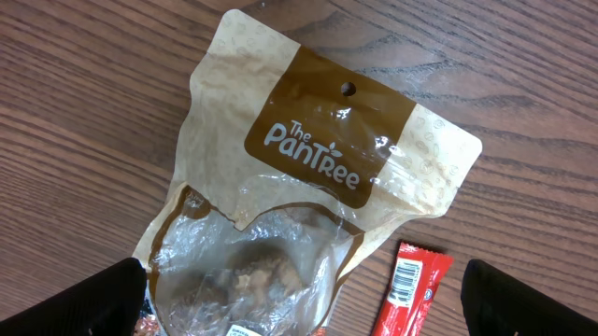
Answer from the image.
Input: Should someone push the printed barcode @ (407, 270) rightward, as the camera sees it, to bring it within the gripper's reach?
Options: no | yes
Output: no
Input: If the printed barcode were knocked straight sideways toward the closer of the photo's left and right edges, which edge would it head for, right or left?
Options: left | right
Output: right
